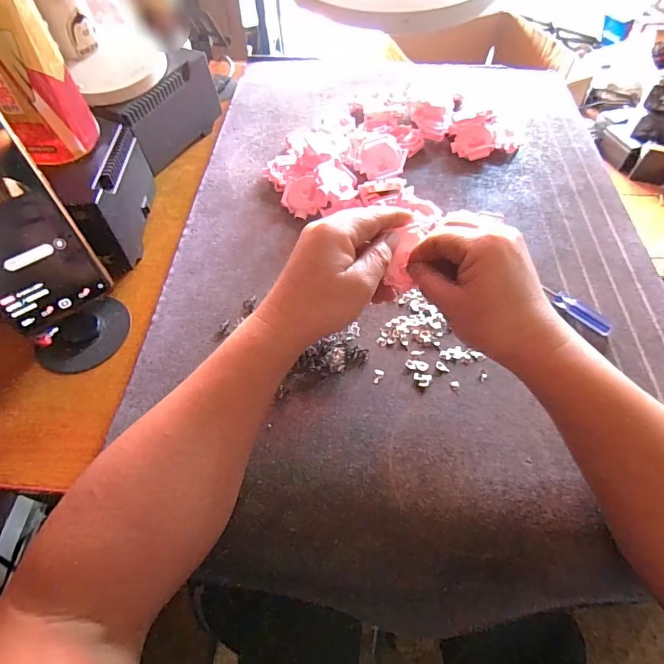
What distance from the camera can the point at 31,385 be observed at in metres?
0.36

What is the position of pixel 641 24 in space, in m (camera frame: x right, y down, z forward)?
(1.304, -1.296, 1.685)

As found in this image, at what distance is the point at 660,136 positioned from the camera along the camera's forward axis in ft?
4.62

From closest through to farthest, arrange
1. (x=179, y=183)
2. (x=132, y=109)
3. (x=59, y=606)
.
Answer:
(x=59, y=606) → (x=132, y=109) → (x=179, y=183)

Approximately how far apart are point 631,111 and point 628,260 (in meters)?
1.62

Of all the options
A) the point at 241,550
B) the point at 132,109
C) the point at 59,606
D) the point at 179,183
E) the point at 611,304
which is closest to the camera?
the point at 59,606

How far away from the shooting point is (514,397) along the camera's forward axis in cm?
34.8

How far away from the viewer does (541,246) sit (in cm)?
44.1

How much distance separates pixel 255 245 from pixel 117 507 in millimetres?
285

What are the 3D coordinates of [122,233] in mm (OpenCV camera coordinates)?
(-201, -95, 400)

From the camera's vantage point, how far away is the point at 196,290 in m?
0.41

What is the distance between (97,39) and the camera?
47.4 cm

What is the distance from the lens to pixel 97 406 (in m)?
0.35

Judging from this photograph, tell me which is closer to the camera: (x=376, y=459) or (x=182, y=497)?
(x=182, y=497)

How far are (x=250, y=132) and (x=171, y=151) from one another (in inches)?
4.22

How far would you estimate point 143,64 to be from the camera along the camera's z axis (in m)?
0.46

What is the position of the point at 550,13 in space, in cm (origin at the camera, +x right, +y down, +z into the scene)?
(102.7, -149.9, 188.8)

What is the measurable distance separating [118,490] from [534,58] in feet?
4.59

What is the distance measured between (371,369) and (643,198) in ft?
5.31

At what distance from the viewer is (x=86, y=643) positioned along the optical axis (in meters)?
0.23

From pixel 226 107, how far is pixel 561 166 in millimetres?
464

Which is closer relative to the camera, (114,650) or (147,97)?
(114,650)
